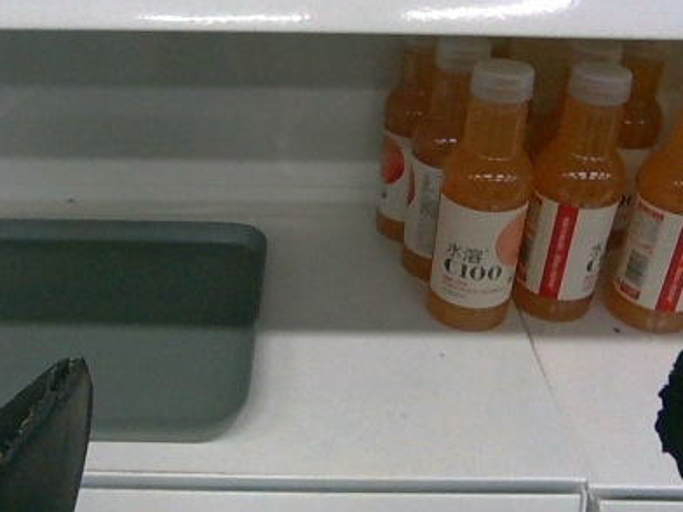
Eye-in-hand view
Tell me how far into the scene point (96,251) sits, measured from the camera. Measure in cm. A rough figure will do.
60
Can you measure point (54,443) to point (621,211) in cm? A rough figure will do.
53
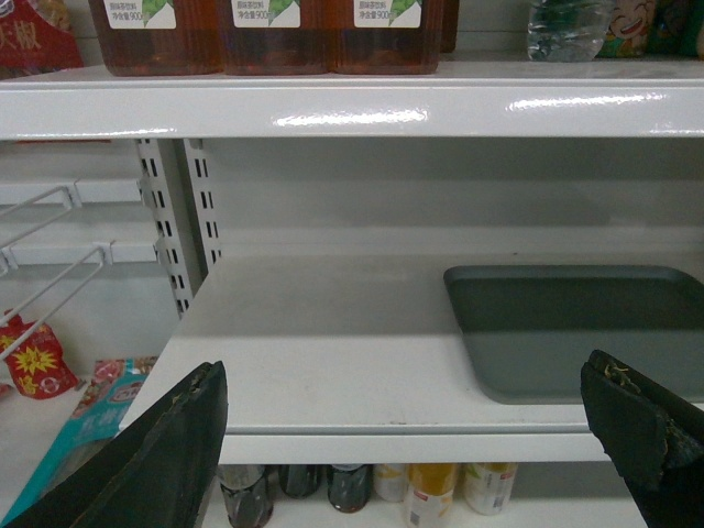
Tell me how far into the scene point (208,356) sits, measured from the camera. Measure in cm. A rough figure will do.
49
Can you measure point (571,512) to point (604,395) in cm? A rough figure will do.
66
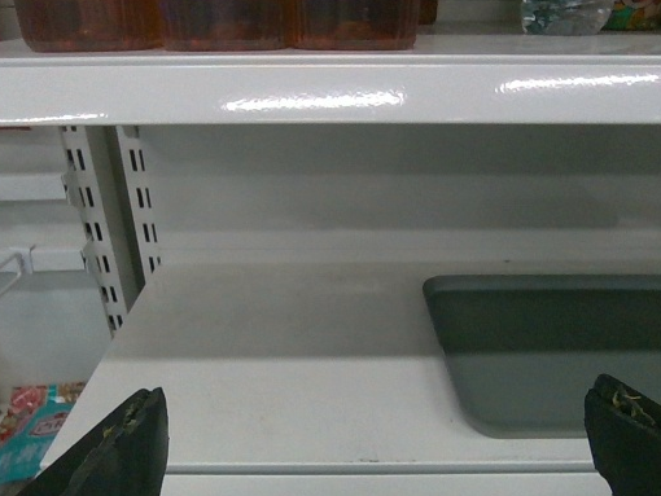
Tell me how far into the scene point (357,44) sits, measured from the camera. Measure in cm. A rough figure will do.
30
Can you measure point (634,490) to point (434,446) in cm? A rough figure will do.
35
